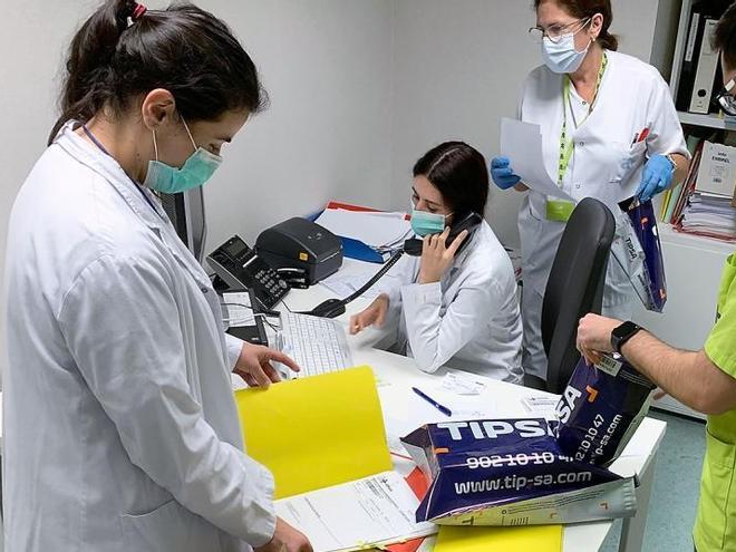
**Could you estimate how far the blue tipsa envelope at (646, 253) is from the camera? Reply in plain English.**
Looks like 3.01 meters.

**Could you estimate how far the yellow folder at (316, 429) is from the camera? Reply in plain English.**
Looks like 2.17 meters.

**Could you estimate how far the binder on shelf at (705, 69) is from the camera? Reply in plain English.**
Looks like 3.33 meters.

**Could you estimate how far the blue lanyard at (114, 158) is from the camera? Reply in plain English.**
Looks like 1.73 meters.

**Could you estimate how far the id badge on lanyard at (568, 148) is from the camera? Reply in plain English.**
Looks like 3.06 meters.

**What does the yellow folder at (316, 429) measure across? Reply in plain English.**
Something like 0.23 meters.

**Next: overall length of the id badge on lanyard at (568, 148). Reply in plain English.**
0.50 meters.

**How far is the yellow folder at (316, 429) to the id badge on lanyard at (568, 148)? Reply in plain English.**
I'd say 1.26 meters.

